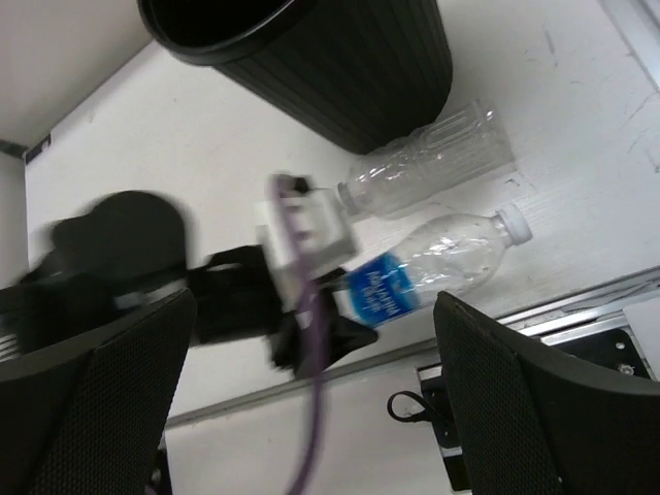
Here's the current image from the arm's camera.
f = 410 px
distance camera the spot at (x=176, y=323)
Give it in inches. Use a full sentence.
From the viewpoint of this photo, the spot at (x=176, y=323) is 5.3 in away.

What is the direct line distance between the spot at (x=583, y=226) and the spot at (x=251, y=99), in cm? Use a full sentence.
Going straight from the spot at (x=583, y=226) to the spot at (x=251, y=99) covers 49.7 cm.

